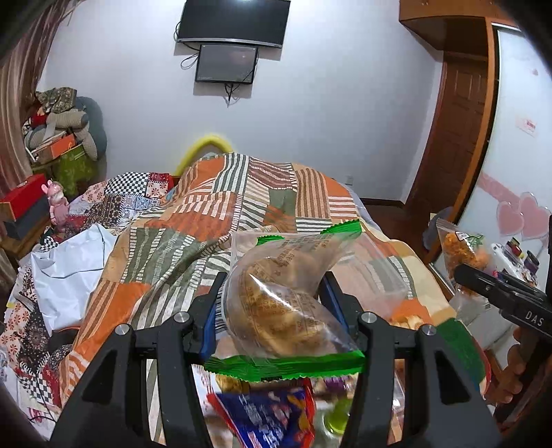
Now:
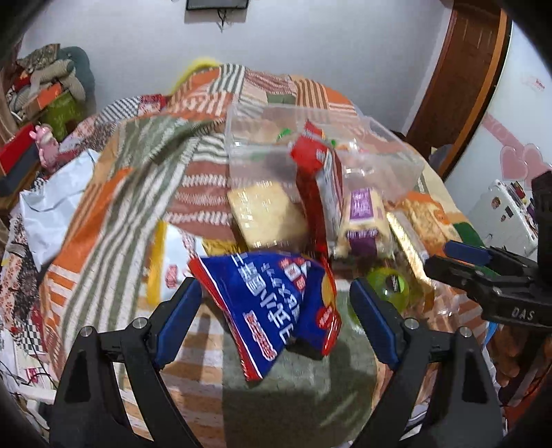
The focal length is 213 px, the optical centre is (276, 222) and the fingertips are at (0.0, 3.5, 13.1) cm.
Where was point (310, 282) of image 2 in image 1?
[291, 420]
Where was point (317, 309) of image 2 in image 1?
[296, 433]
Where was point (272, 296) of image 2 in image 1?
[266, 426]
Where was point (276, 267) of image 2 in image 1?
[269, 409]
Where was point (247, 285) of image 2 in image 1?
[250, 418]
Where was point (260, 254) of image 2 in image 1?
[258, 397]
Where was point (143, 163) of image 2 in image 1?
[156, 285]
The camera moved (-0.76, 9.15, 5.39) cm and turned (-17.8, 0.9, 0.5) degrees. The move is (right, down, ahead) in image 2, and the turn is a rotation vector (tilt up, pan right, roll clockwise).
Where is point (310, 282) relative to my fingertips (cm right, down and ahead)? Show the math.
Same point in image 1: (291, 420)
Lens distortion: too large to triangulate
Depth by eye ≈ 11.8 cm
Right of the camera = (x − centre x) × depth ÷ focal length = (310 − 276) × 11.8 ÷ 213 = 1.9 cm
Down from the camera = (y − centre y) × depth ÷ focal length = (282 − 222) × 11.8 ÷ 213 = 3.3 cm
Offset = (right, down, depth) − fingertips = (1.9, 3.3, 11.8) − (0.0, 3.5, 13.1) = (1.9, -0.2, -1.3) cm
If I closed now, would that point be between the fingertips? yes
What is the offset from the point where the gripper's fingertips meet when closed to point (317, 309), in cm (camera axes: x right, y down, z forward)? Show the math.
Same point in image 1: (296, 433)
Lens distortion: too large to triangulate
Depth by eye ≈ 11.6 cm
Right of the camera ≈ 2.4 cm
Down from the camera ≈ 5.1 cm
Offset = (right, down, depth) − fingertips = (2.4, 5.1, 11.6) − (0.0, 3.5, 13.1) = (2.4, 1.6, -1.5) cm
If I closed now, would that point be between the fingertips? maybe
